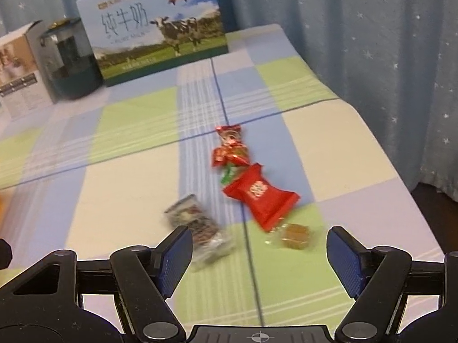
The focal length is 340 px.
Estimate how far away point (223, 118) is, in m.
0.495
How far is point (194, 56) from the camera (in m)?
0.674
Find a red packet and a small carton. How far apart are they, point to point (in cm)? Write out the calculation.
Red packet: pixel (269, 203), depth ≈ 33.3 cm
Small carton: pixel (155, 21), depth ≈ 61.5 cm
Difference in the image plane ≈ 37.6 cm
Depth difference = 61.5 − 33.3 = 28.2 cm
Total distance = √(difference in the image plane² + depth difference²) = √(37.6² + 28.2²) = 47.0 cm
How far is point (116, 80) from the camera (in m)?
0.665
